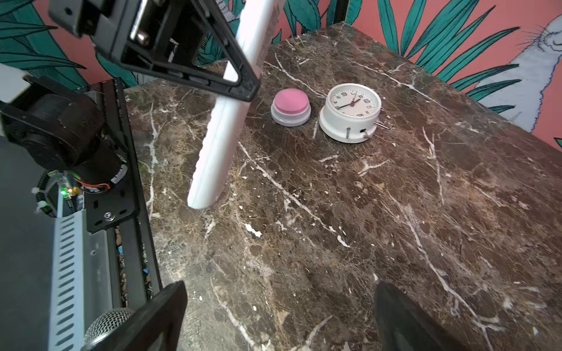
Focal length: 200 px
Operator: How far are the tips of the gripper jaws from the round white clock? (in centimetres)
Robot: 35.4 cm from the fingertips.
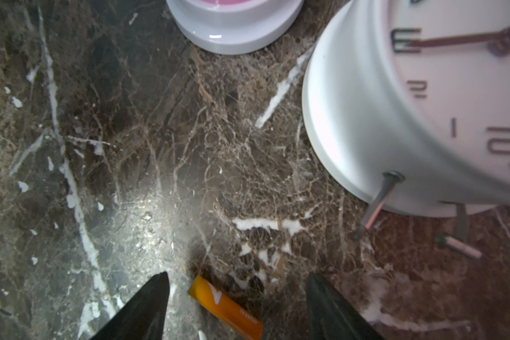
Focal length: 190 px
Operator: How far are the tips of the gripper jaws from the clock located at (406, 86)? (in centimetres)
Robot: 10.0 cm from the fingertips.
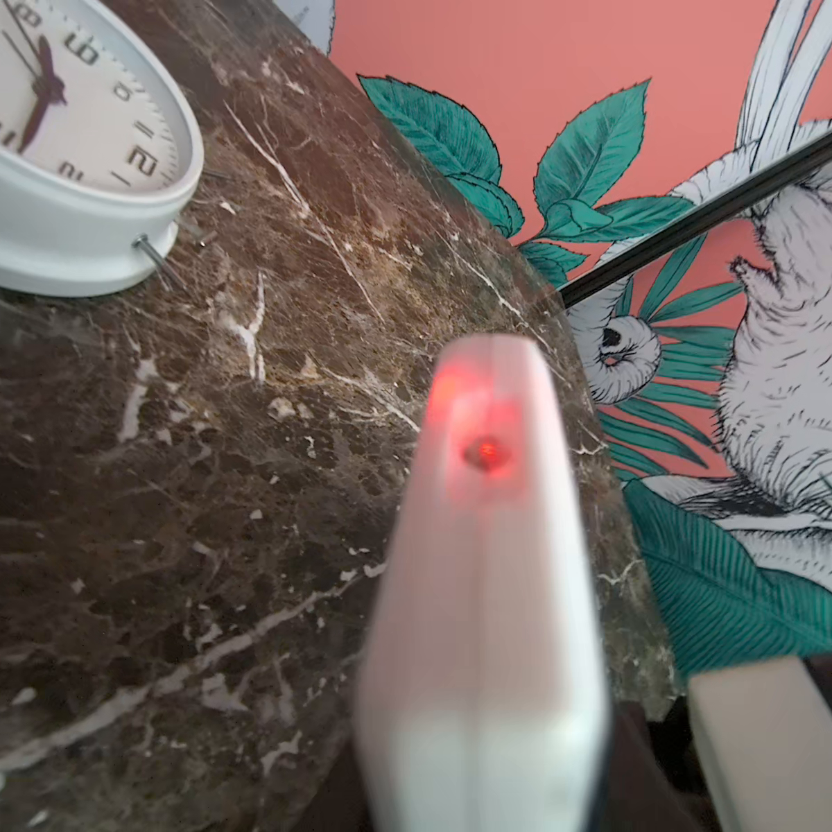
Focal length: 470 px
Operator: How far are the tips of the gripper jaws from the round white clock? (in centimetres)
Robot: 21.1 cm from the fingertips.
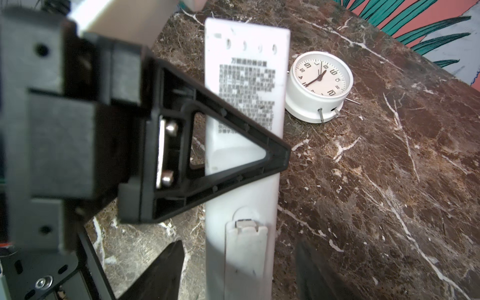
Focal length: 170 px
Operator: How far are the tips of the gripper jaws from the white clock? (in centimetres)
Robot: 29.2 cm from the fingertips.
